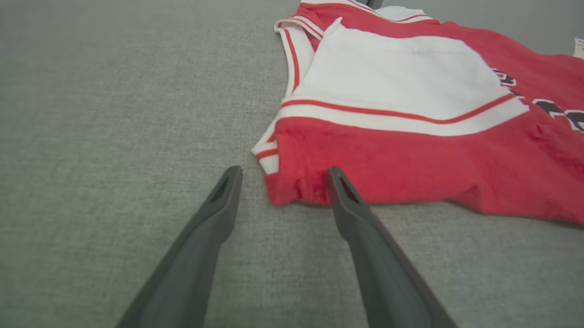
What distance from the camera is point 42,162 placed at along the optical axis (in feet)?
0.359

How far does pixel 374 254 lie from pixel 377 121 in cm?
8.5

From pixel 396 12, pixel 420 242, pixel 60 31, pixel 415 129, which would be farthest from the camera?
pixel 396 12

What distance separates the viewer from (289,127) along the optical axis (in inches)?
4.62

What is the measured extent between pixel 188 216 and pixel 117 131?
70 mm

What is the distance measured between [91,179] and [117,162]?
1.4cm

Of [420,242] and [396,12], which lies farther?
[396,12]

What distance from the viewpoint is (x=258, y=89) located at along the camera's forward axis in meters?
0.156

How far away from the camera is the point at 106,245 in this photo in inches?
3.68

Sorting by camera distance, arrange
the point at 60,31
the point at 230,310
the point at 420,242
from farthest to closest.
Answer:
the point at 60,31
the point at 420,242
the point at 230,310

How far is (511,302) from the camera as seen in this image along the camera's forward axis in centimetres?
10.0

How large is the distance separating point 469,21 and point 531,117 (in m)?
0.578

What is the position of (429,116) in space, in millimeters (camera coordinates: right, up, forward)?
(87, 25, 140)

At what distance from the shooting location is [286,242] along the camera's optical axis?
0.102 meters

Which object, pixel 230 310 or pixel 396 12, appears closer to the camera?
pixel 230 310

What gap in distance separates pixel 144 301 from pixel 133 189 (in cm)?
7.3

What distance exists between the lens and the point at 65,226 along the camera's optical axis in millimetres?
95

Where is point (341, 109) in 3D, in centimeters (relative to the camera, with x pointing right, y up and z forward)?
(2.9, 2.7, 13.0)

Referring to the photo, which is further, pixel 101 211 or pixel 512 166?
pixel 512 166

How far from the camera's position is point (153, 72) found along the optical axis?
0.514ft

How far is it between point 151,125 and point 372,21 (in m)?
0.226

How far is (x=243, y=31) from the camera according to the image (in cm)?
20.3

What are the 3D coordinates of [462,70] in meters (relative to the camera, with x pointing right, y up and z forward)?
(0.125, 0.063, 0.159)
